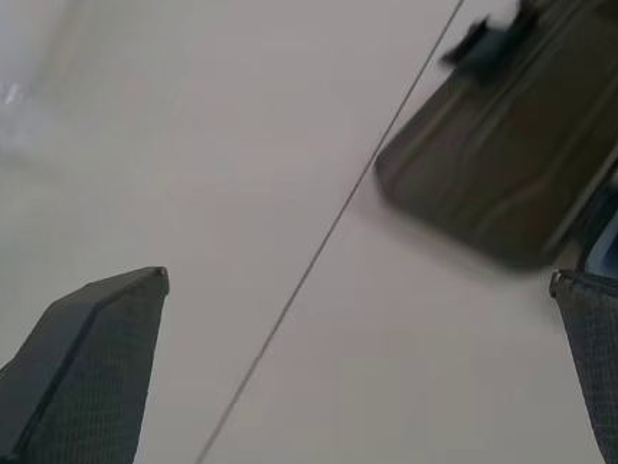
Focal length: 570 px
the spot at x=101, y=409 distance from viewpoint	2.8 inches
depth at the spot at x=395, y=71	11.2 inches
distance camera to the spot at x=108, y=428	2.9 inches
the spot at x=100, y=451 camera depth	2.8 inches
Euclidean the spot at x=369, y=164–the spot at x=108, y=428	7.8 inches
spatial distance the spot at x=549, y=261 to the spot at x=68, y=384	7.3 inches
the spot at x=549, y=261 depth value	8.2 inches
